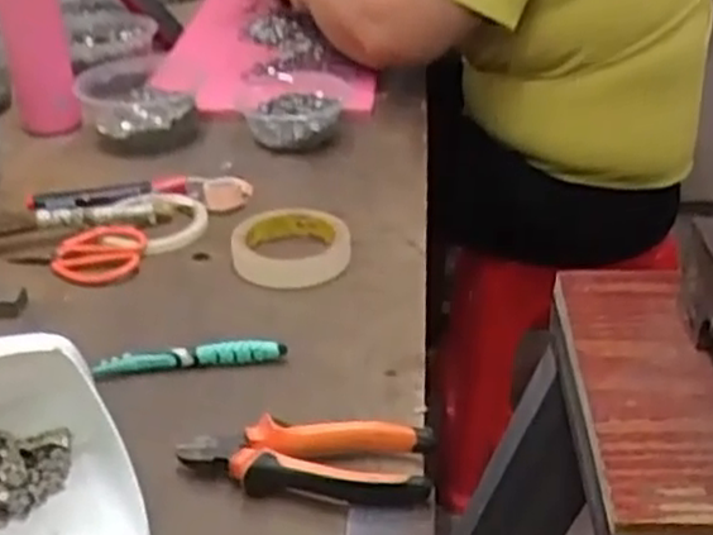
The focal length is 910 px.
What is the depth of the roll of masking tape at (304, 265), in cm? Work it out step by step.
Edges: (230, 249), (351, 249)
Real span across the view ≈ 10.2 cm
Apparent span = 351 − 230 = 121 px
Distance from the camera = focal length × real span ÷ apparent span = 910 × 10.2 ÷ 121 = 76.7 cm
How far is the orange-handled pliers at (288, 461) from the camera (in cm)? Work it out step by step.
Edges: (178, 461), (425, 474)
Real span across the view ≈ 14.8 cm
Apparent span = √((425 − 178)² + (474 − 461)²) = 247 px
Distance from the camera = focal length × real span ÷ apparent span = 910 × 14.8 ÷ 247 = 54.5 cm
